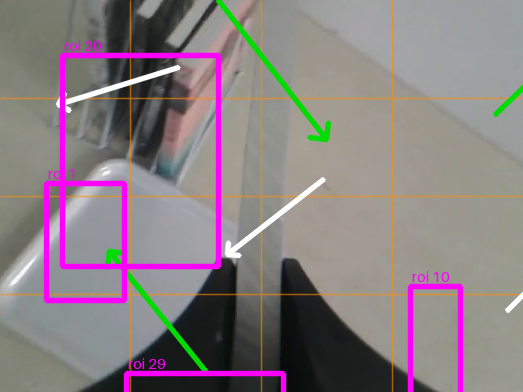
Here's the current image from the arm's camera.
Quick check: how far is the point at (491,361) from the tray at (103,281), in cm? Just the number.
47.8
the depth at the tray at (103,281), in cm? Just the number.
43.5
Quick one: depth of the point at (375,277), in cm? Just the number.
52.5
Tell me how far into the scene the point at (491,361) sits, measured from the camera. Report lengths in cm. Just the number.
52.8
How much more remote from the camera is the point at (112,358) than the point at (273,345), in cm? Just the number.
31.7
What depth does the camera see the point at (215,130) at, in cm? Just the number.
53.8
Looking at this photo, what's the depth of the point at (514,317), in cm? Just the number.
56.0
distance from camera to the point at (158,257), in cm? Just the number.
45.9
